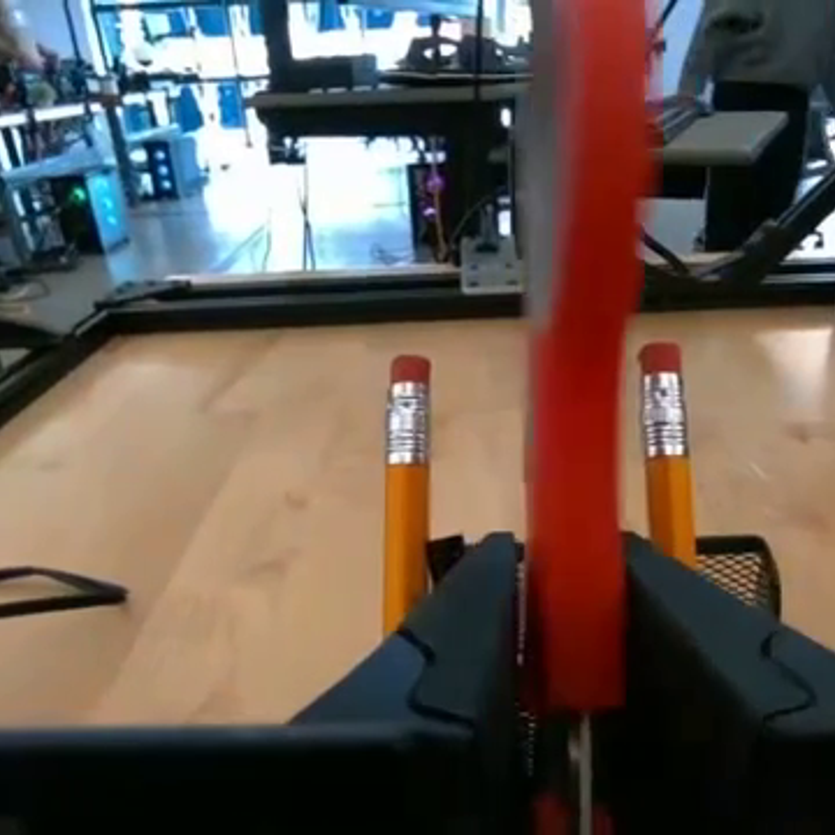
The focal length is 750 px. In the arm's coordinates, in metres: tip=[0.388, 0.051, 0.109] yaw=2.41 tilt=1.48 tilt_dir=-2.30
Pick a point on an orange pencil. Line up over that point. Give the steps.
Orange pencil: at (666, 418)
Going straight down, the gripper lands at: (553, 556)
Error right in the picture ~ 0.019 m
Error up in the picture ~ 0.020 m
Picture right, in the arm's axes = (cos(yaw), sin(yaw)) = (cos(2.41), sin(2.41)) = (-0.744, 0.668)
Picture up, in the arm's axes = (-sin(yaw), cos(yaw)) = (-0.668, -0.744)
Move = error right * picture right + error up * picture up = 0.019 * (-0.744, 0.668) + 0.020 * (-0.668, -0.744) = (-0.027, -0.002) m
Target = tip + move = (0.388, 0.051) + (-0.027, -0.002) = (0.361, 0.049) m
Length of the move = sqrt((-0.027)**2 + (-0.002)**2) = 0.027 m
Already lined up (within 0.02 m)? 0.027 >= 0.02, so no
